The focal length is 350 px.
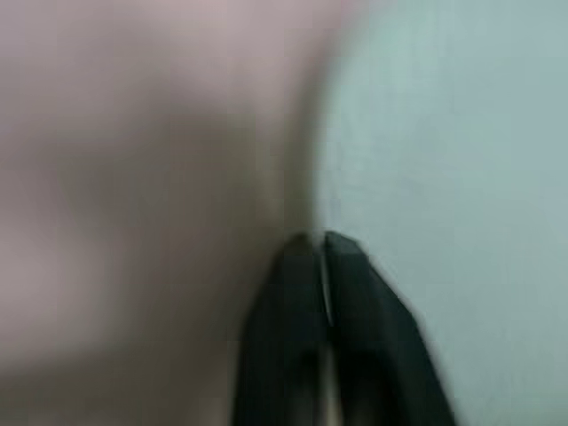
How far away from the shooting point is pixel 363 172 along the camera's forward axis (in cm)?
11.3

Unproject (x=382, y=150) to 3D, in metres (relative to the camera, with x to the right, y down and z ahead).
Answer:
(0.033, -0.021, 0.117)

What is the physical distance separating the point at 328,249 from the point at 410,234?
0.048 meters

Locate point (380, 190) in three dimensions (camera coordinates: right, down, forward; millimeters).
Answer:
(32, -8, 115)

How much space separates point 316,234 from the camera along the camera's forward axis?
9.6 cm

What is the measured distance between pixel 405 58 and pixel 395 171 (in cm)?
3.9

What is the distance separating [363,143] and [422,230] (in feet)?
0.122

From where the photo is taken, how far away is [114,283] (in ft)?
0.273

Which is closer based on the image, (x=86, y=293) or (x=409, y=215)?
(x=86, y=293)

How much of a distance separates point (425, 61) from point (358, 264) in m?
0.087

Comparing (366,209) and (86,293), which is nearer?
(86,293)

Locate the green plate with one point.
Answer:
[444,177]

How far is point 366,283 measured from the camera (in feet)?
0.238

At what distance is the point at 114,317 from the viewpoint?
0.267 ft

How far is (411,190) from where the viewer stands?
120 mm

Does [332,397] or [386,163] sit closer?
[332,397]

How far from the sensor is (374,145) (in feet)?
0.378

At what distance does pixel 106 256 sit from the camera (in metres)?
0.082
